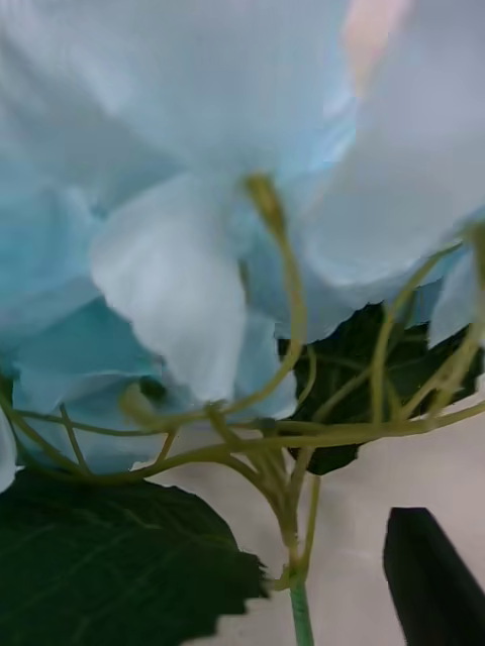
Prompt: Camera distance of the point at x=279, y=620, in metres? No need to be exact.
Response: 0.12

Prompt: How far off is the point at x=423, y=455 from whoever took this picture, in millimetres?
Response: 120

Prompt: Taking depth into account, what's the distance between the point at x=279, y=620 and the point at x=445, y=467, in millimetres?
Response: 69

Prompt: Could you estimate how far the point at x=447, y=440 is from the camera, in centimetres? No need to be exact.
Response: 12

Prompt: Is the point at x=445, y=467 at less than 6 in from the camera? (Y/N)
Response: Y.

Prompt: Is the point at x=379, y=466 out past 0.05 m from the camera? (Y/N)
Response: Y.

